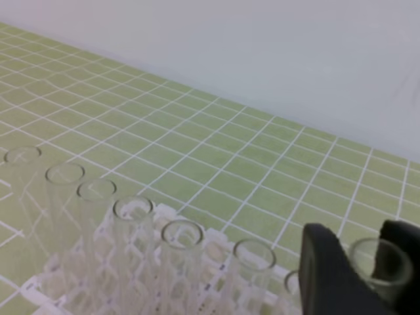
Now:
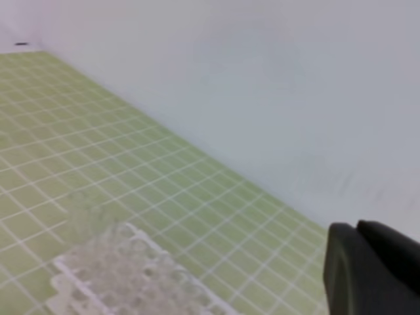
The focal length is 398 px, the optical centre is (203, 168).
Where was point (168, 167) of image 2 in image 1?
[173, 118]
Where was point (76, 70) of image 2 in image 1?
[27, 31]
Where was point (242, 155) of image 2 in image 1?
[265, 85]
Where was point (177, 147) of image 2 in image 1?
[177, 94]
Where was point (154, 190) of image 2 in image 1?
[163, 150]
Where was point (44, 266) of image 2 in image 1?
[19, 293]
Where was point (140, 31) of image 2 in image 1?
out of view
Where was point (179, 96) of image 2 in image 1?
[165, 26]
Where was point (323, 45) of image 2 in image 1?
out of view
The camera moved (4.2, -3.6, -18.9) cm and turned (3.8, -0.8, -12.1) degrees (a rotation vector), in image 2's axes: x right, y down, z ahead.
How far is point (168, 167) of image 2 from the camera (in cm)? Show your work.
Match in image 1: (173, 118)
Lens distortion: small
With the camera's turn undone = (173, 118) rotated by (-3.8, 0.8, 12.1) degrees = (187, 140)
Parallax in y = 140 - 167 = -27 px
Pixels from centre = 140 - 168 = -28 px
Depth = (focal length * move down - pixels from centre * move ahead) / parallax = (398 * (-3.6) - (-28) * (-18.9)) / (-27) = (-1432.8 - 529.2) / (-27) = -1962 / (-27) = 72.7 cm
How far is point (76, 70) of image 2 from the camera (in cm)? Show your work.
Match in image 1: (27, 31)
Lens distortion: small
With the camera's turn undone = (27, 31) rotated by (-3.8, 0.8, 12.1) degrees = (66, 28)
Parallax in y = 28 - 70 = -42 px
Pixels from centre = 28 - 168 = -140 px
Depth = (focal length * move down - pixels from centre * move ahead) / parallax = (398 * (-3.6) - (-140) * (-18.9)) / (-42) = (-1432.8 - 2646) / (-42) = -4078.8 / (-42) = 97.1 cm
